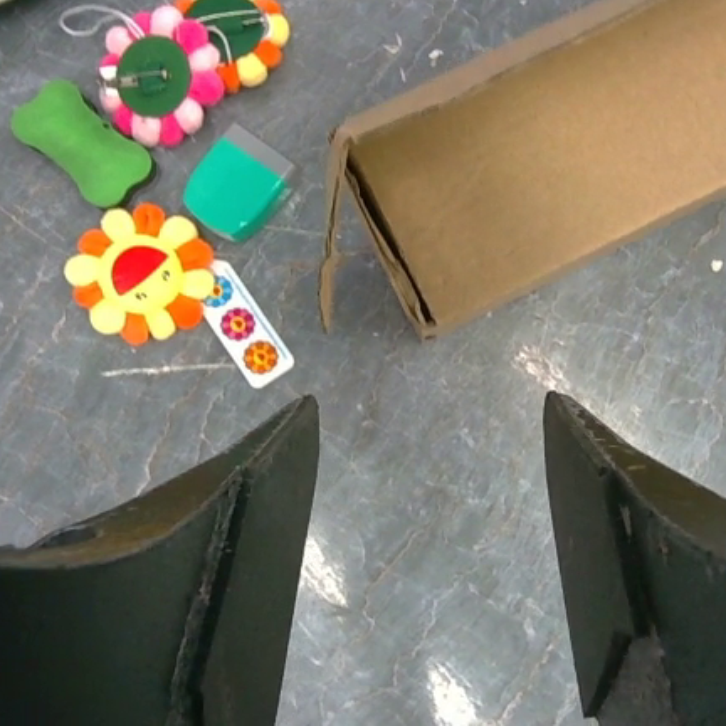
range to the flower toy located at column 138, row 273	32.7 cm
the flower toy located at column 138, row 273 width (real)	6.9 cm
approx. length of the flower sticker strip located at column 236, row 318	5.9 cm
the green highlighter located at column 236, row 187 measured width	4.5 cm
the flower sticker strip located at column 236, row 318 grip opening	2.6 cm
